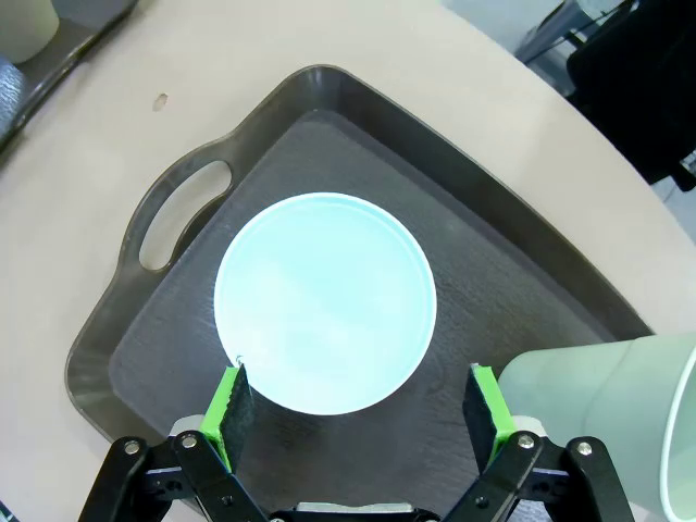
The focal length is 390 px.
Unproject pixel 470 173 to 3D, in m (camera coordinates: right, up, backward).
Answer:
(0.082, 0.068, -0.257)

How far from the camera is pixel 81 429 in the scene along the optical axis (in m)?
0.217

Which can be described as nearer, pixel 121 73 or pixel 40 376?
pixel 40 376

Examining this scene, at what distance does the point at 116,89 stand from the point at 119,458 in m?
0.292

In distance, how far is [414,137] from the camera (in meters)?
0.259

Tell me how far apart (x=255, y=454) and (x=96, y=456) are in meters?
0.120

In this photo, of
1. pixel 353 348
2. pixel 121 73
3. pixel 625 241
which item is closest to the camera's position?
pixel 353 348

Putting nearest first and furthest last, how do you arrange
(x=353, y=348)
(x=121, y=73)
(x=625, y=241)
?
(x=353, y=348) → (x=121, y=73) → (x=625, y=241)

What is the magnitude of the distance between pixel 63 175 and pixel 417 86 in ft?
0.945

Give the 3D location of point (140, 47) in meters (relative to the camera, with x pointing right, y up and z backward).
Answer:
(-0.179, 0.191, -0.264)

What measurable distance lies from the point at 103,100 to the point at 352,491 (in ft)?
1.136

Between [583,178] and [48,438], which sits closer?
[48,438]

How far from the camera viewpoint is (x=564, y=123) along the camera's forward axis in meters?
0.310

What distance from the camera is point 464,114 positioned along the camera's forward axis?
0.961ft

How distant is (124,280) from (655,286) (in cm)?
43.9

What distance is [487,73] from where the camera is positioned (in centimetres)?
30.5

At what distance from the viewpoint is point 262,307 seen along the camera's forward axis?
19.1 cm

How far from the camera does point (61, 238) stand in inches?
9.22

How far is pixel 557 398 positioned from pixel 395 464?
0.380 feet

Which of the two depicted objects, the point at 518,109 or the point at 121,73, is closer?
the point at 121,73

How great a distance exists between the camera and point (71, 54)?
249 mm

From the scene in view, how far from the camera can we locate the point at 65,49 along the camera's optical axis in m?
0.250

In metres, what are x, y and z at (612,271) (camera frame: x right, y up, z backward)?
(0.229, 0.001, -0.293)
